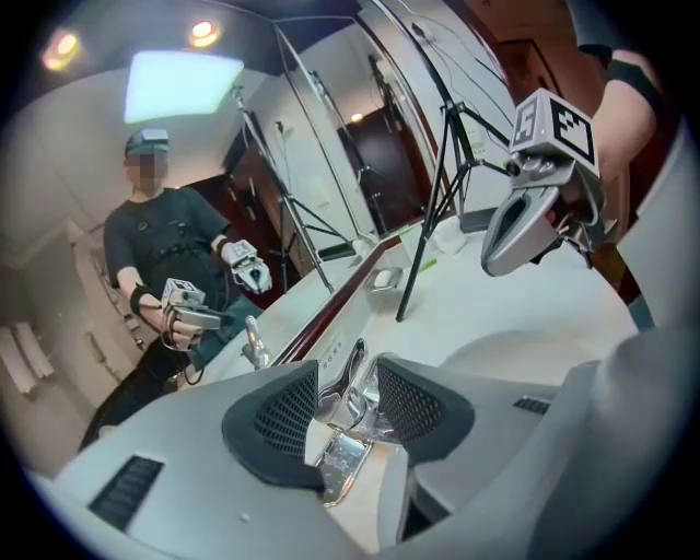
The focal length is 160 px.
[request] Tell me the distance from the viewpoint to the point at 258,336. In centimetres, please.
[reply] Around 31.3 centimetres
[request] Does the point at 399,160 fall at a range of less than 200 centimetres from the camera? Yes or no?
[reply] Yes
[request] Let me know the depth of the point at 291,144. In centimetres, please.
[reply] Around 76.6 centimetres
